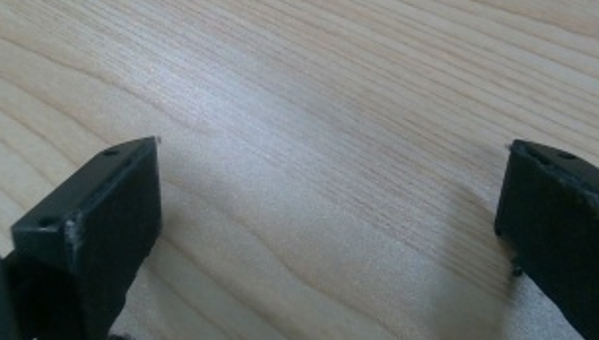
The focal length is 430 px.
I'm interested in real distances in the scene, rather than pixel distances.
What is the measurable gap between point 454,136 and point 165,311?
0.08 metres

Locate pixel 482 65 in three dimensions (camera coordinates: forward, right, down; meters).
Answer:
(0.124, 0.053, -0.030)

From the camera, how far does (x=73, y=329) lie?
0.208 feet

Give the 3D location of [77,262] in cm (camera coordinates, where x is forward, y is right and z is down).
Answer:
(6.1, -3.2, 1.3)

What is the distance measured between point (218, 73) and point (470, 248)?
0.263 feet

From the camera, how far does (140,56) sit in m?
0.12

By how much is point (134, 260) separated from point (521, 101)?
107 millimetres

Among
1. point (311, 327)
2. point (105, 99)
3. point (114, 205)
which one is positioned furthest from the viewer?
point (105, 99)

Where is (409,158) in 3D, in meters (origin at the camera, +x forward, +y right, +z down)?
(0.111, 0.028, -0.003)

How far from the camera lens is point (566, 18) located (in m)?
0.13

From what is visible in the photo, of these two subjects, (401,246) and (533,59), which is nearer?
(401,246)

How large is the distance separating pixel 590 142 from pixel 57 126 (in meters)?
0.14

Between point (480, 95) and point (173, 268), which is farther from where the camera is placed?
point (480, 95)

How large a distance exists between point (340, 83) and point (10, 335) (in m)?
0.10

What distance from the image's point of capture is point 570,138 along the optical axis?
0.376 feet

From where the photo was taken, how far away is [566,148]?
11.3cm

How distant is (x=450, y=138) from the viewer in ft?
0.37

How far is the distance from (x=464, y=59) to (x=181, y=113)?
8.3cm

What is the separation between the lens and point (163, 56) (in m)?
0.12

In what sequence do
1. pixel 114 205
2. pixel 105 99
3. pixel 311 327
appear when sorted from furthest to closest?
1. pixel 105 99
2. pixel 311 327
3. pixel 114 205

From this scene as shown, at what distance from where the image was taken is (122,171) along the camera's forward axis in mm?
75

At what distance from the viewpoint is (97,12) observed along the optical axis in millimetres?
129
